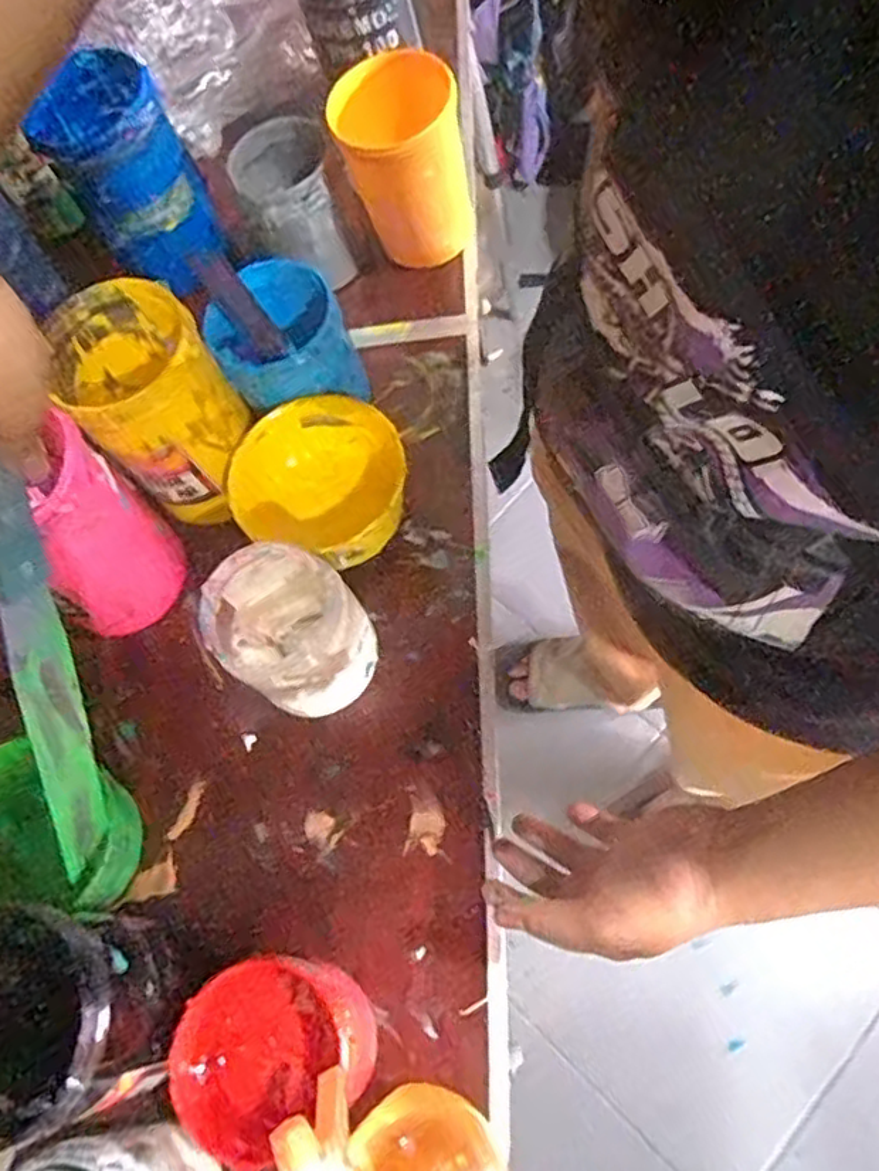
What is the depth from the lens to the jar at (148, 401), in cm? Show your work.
Edges: (46, 329), (230, 515)
Actual size across the line of sight: about 17.1 cm
Size in the image = sqrt((230 - 46)^2 + (515 - 329)^2) = 262 px
Focal length: about 830 px
Depth = focal length * actual size / size in the image = 830 * 17.1 / 262 = 54.2 cm
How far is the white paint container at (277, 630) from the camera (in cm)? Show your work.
Edges: (210, 575), (369, 685)
Actual size across the line of sight: about 11.8 cm
Size in the image = sqrt((369 - 210)^2 + (685 - 575)^2) = 193 px
Depth = focal length * actual size / size in the image = 830 * 11.8 / 193 = 50.7 cm
